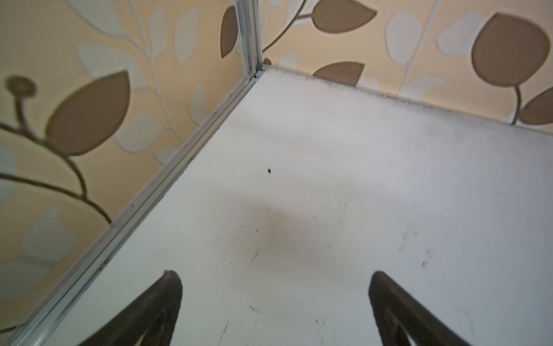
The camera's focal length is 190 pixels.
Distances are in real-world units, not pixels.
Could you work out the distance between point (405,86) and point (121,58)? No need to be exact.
~464 mm
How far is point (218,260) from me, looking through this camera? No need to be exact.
~214 mm
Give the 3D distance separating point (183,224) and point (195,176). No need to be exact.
~67 mm
